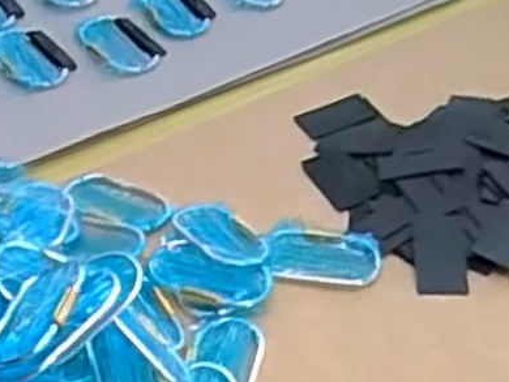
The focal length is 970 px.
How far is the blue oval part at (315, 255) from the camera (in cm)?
46.4
